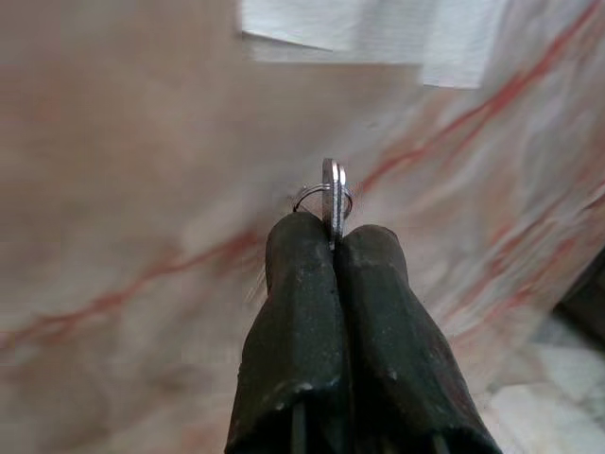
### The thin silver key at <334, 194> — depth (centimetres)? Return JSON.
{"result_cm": 10.0}

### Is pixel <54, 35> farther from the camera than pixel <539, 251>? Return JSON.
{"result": false}

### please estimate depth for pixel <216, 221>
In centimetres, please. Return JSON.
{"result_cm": 11.6}

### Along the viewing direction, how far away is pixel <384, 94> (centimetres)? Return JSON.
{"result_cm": 12.1}

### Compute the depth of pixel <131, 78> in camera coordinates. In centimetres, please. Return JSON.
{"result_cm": 7.8}

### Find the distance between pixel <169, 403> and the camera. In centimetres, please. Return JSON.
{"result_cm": 16.1}

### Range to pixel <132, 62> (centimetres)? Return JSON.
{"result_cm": 7.6}

